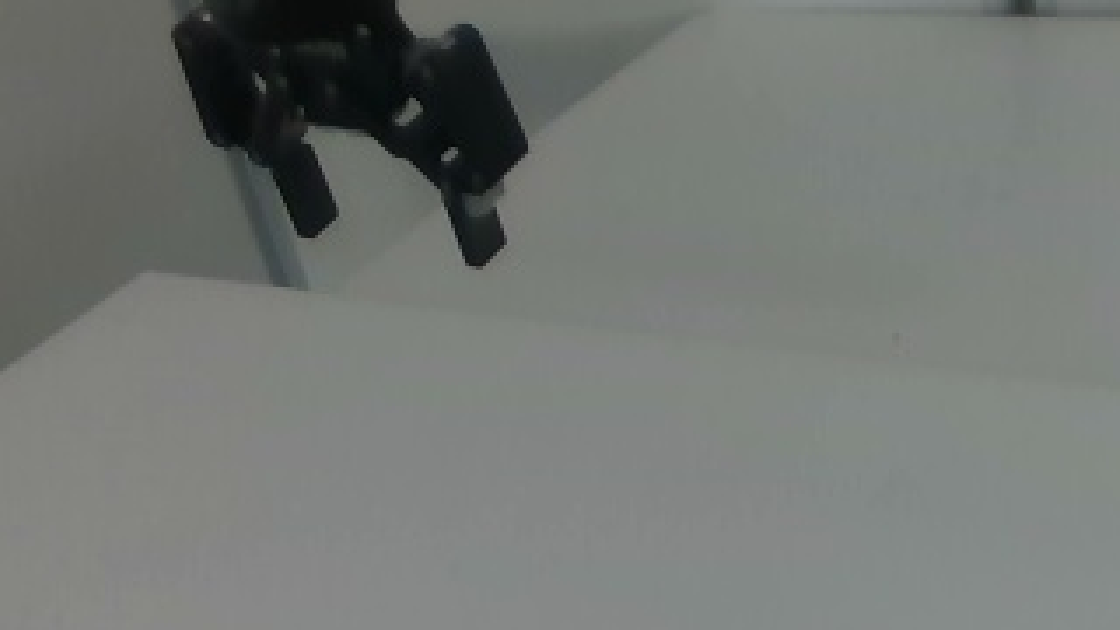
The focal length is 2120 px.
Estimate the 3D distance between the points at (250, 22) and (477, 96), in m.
0.089
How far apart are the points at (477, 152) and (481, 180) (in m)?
0.014
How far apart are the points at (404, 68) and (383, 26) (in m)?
0.018
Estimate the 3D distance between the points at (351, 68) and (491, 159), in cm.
6.5
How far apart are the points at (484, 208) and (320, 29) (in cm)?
10.1
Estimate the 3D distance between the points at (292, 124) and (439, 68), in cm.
10.5
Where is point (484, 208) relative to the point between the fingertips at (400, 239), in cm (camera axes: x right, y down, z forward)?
4.3, -0.8, -4.4
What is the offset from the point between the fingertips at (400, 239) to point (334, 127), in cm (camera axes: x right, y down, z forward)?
-1.8, -4.1, -4.5
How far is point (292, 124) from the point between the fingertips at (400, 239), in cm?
6.6
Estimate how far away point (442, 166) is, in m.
0.852
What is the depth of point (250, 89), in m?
0.909
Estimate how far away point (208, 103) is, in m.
0.897
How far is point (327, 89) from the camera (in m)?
0.842
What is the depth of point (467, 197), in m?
0.866
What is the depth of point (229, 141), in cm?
90.7
